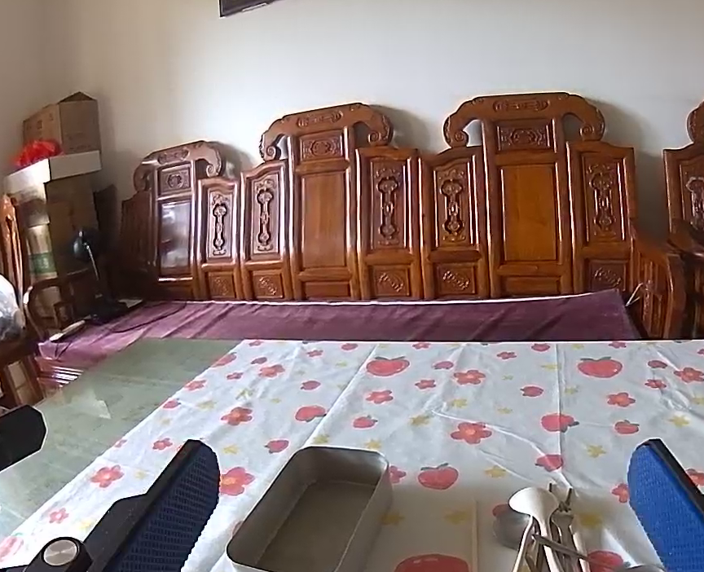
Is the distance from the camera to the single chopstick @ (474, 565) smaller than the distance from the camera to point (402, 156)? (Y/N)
Y

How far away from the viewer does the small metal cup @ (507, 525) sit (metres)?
Its depth is about 0.460 m.

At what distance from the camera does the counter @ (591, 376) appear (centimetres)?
Maybe 75.5 cm.

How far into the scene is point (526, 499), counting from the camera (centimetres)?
47.9 cm from the camera.

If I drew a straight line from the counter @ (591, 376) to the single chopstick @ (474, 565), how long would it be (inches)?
Looks like 17.6 in.

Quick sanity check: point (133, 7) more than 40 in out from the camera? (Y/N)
Y

